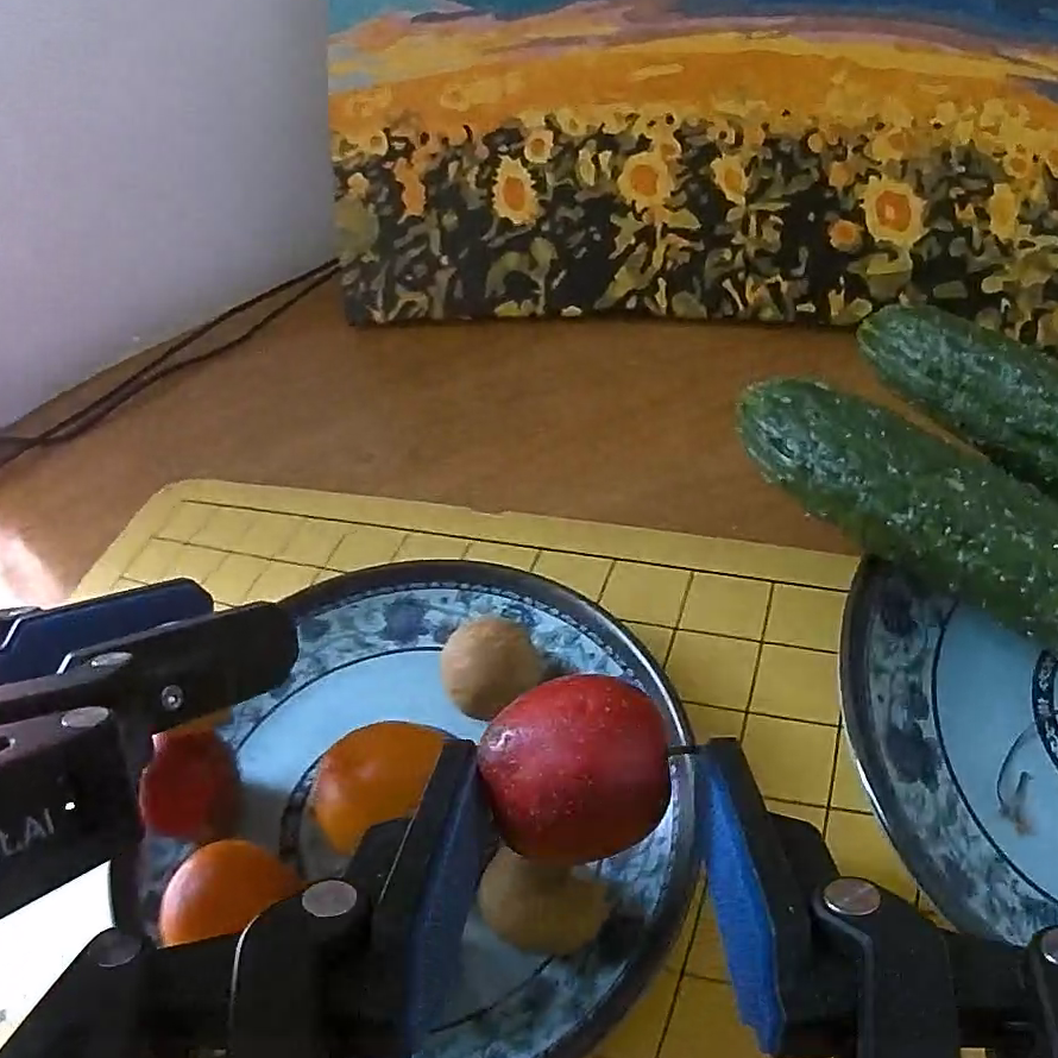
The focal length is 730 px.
**Relative to the red apple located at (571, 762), is the sunflower painting farther from or closer to the camera?**
farther

**Someone wants to drag the sunflower painting to the red apple. Do they drag it right or left in the picture?**
left

**I need the blue-patterned fruit plate located at (1033, 800) at the red apple. Do I move it left or right in the picture?**
left

**In comparison to the sunflower painting, how is the blue-patterned fruit plate located at (1033, 800) placed relative to the camera: closer or farther?**
closer

**Can you confirm whether the red apple is narrower than 6.7 cm? Reply YES or NO.**
YES

